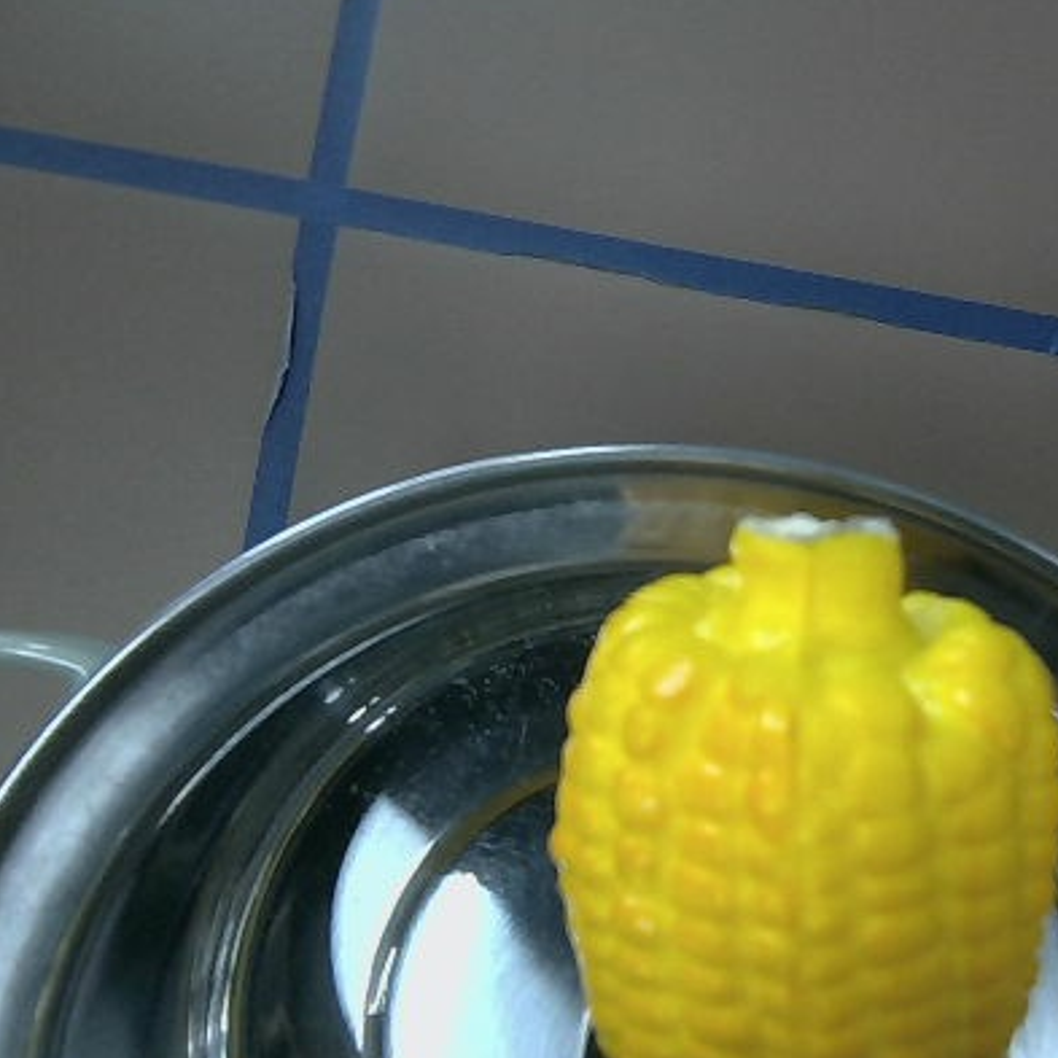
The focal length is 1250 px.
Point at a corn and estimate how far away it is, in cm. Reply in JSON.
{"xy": [811, 790], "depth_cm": 11.4}
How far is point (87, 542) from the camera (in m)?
0.32
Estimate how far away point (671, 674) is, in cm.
12.0
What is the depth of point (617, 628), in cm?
12.8
